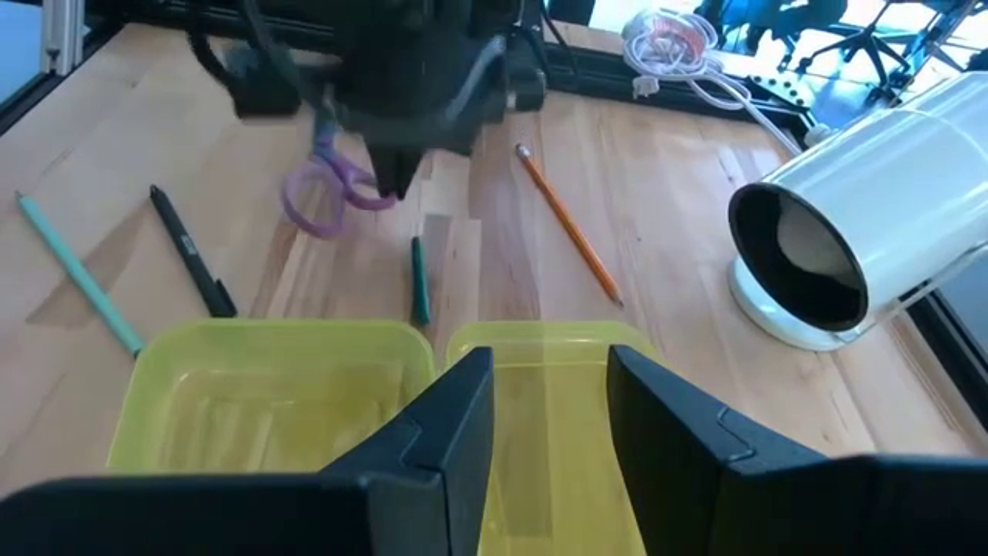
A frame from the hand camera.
Input: If a robot misplaced the orange pencil at column 561, row 210 onto the teal pen at column 77, row 271's location, which direction in the image fixes it, left or right?
Output: right
Input: After swapping the teal pen at column 77, row 271 with the orange pencil at column 561, row 210, is the teal pen at column 77, row 271 on the left or right side of the orange pencil at column 561, row 210, as seen by the camera?
Output: right
